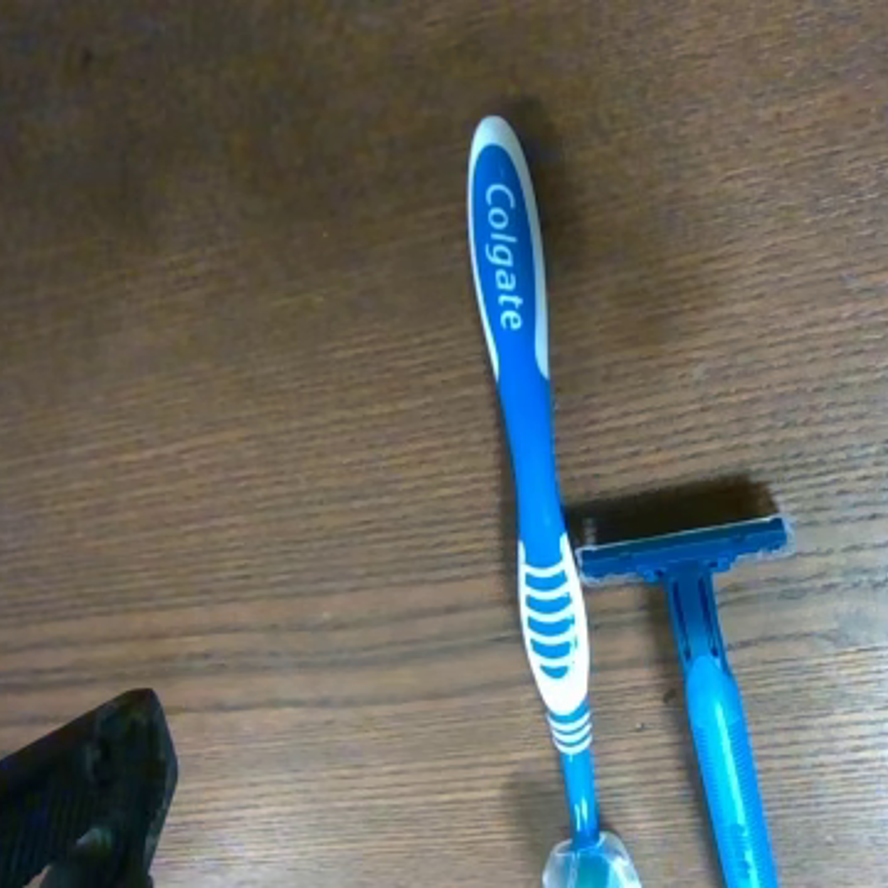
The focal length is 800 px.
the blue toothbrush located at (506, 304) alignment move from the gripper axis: Left: 9 mm and up: 33 mm.
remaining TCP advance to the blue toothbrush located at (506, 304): 72 mm.
